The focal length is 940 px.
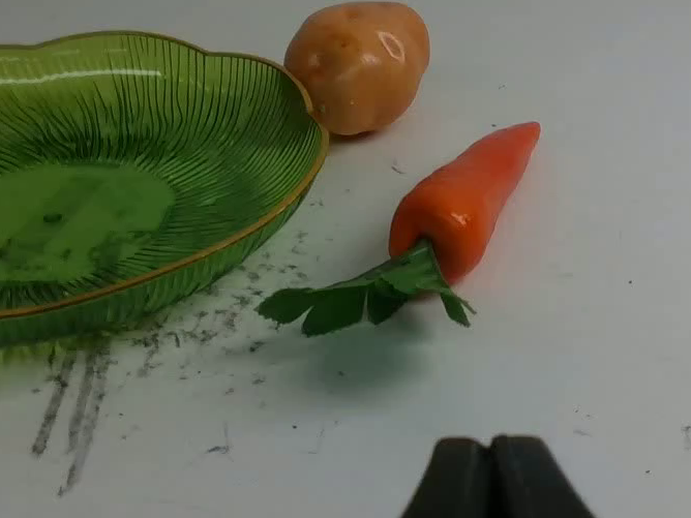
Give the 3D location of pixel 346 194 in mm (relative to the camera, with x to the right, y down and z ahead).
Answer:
(0, -31, 457)

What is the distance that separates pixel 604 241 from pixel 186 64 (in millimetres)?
238

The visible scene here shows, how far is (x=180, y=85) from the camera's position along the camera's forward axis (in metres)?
0.51

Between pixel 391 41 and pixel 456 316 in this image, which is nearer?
pixel 456 316

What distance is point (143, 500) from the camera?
30.8cm

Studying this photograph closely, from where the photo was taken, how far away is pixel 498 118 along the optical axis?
0.52 m

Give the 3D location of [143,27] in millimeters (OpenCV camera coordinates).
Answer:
(-132, -153, 643)

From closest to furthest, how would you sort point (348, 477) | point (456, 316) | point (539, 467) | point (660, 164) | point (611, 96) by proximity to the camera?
point (539, 467) → point (348, 477) → point (456, 316) → point (660, 164) → point (611, 96)

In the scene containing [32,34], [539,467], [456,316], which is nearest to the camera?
[539,467]

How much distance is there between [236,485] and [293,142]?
18.5 centimetres

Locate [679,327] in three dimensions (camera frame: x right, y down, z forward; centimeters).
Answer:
(13.3, 2.7, 36.3)

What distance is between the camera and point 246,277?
0.41m

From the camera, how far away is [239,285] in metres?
0.40

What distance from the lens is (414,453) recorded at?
31.6 centimetres

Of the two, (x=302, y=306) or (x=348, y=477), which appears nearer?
(x=348, y=477)

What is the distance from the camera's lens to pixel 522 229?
426mm

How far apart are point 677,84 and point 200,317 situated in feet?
1.09

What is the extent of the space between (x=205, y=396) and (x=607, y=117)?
28.9 centimetres

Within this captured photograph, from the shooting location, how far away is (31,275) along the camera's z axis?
41.4cm

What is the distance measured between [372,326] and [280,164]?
0.10 m

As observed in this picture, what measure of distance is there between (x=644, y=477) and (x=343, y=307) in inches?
5.04

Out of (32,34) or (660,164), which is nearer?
(660,164)

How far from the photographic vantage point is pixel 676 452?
0.31 metres
